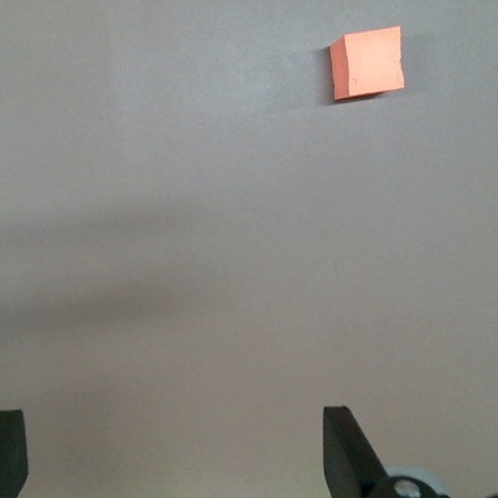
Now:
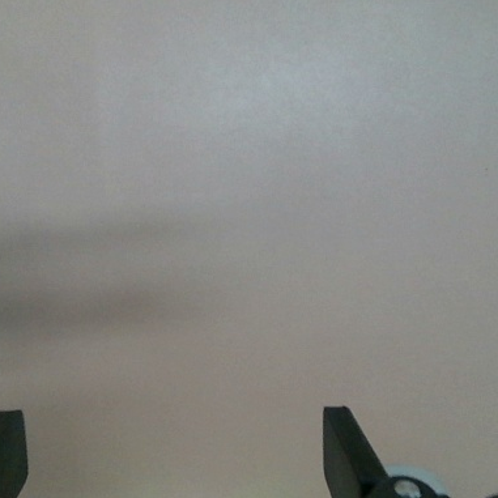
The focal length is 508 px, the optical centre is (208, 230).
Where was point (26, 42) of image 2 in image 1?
[40, 37]
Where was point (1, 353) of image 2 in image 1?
[34, 353]
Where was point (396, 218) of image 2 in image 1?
[428, 196]
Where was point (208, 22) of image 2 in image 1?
[225, 5]
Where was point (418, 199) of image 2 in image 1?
[450, 175]
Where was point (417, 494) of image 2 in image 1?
on the gripper
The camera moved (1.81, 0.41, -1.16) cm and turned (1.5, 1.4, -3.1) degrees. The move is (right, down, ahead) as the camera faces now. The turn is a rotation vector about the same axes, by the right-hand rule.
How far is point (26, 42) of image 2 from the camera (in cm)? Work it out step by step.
Match in image 1: (40, 37)
Lens distortion: small
With the camera's turn undone = (40, 37) rotated by (-1.5, -1.4, 3.1) degrees = (38, 41)
Parallax in x = 38 - 26 = 12 px
Pixels from centre = 38 - 208 = -170 px
Depth = (focal length × move right - pixels from centre × move ahead) / parallax = (508 × 1.81 - (-170) × (-1.16)) / 12 = (919.48 - 197.2) / 12 = 722.28 / 12 = 60.2 cm
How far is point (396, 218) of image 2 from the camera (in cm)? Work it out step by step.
Match in image 1: (428, 196)
Lens distortion: small
With the camera's turn undone = (428, 196) rotated by (-1.5, -1.4, 3.1) degrees = (414, 221)
Parallax in x = 414 - 396 = 18 px
Pixels from centre = 414 - 208 = 206 px
Depth = (focal length × move right - pixels from centre × move ahead) / parallax = (508 × 1.81 - 206 × (-1.16)) / 18 = (919.48 - (-238.96)) / 18 = 1158.44 / 18 = 64.4 cm
